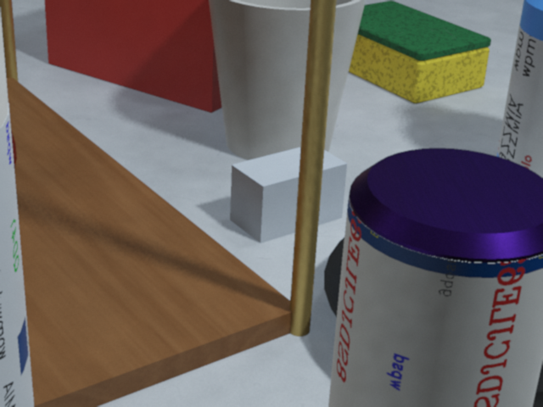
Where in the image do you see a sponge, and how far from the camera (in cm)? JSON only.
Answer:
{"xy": [417, 53], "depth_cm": 62.6}

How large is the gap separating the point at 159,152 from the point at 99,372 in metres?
0.218

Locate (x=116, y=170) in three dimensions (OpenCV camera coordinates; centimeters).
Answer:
(-8.1, -1.8, 50.9)

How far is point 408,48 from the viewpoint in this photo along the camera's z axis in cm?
63.2

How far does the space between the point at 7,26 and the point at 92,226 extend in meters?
0.208

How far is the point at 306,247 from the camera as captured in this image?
38.3 cm

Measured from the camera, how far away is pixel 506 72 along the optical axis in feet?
2.319

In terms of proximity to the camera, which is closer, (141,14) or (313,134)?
(313,134)

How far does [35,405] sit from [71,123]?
0.277 m

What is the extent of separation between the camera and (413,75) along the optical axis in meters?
0.634

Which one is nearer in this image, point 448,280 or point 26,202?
point 448,280

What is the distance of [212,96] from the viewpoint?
0.606m

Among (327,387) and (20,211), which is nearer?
(327,387)

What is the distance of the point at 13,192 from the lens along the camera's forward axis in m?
0.224

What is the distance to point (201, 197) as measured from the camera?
1.673 ft

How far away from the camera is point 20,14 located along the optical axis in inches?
30.42

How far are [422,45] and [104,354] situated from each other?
354 millimetres

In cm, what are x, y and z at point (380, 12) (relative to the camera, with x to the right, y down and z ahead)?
(7.9, -13.8, 70.1)
